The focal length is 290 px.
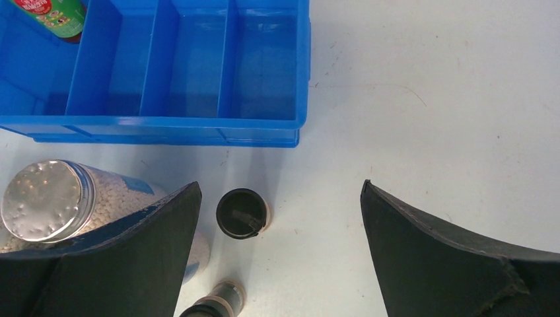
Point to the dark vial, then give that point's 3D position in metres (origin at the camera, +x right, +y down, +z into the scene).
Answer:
[242, 212], at (-0.033, 0.044, 0.230)

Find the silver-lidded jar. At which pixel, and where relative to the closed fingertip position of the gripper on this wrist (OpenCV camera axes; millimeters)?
(46, 199), offset (-160, 11, 43)

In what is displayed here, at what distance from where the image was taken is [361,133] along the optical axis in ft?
1.148

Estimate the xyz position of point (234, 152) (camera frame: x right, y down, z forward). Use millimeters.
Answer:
(-59, -8, 350)

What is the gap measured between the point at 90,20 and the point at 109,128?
0.460 ft

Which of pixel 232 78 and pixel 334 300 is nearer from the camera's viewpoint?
pixel 334 300

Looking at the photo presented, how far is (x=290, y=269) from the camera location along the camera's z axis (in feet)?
1.043

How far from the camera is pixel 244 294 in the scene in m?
0.312

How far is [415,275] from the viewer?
0.089 metres

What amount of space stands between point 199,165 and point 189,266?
12.7cm

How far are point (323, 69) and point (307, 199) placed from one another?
0.170m

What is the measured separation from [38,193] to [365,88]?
34.2 cm

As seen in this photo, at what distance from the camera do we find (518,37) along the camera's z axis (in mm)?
373

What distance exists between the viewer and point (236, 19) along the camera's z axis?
0.368 m

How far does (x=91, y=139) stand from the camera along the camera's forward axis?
34.9 cm

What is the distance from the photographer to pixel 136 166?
350mm

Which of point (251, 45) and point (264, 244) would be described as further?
point (251, 45)

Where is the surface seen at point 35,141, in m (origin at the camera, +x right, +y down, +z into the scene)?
(-0.316, -0.022, 0.360)

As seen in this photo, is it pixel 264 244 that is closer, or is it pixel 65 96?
pixel 264 244
